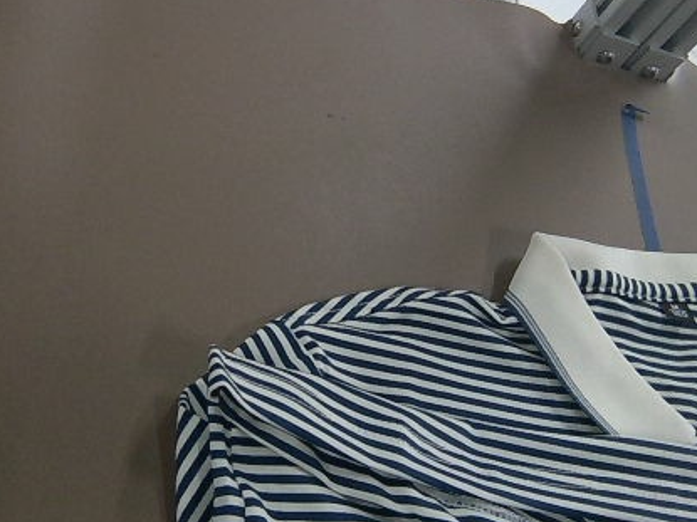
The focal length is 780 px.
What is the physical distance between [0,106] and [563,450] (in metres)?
0.282

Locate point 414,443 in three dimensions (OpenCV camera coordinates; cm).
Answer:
(2.6, 7.2, 31.0)

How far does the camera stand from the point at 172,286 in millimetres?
316

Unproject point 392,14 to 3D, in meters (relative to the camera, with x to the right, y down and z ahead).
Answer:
(0.025, -0.142, 0.446)

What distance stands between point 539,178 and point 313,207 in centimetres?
13.6

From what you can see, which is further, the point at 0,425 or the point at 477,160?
the point at 477,160

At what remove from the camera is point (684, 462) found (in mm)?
350

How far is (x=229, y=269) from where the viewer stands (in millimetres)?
329

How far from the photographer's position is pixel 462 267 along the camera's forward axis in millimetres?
376

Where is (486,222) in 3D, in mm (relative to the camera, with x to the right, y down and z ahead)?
(69, -20, 395)

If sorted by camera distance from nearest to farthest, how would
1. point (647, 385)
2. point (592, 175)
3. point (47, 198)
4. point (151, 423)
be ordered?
1. point (151, 423)
2. point (47, 198)
3. point (647, 385)
4. point (592, 175)

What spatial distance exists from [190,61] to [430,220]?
0.462 ft

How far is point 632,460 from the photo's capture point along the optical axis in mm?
344

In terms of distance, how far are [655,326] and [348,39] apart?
21.9 centimetres

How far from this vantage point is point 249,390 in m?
0.293

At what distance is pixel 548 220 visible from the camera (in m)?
0.412

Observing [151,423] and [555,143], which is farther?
[555,143]

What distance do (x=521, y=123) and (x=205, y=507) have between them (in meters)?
0.274

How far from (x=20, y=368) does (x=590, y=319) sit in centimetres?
24.6

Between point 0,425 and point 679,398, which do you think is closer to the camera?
point 0,425

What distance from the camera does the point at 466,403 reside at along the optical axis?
341mm

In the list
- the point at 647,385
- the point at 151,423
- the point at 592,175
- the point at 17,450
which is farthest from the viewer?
the point at 592,175

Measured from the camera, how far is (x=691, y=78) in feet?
1.703
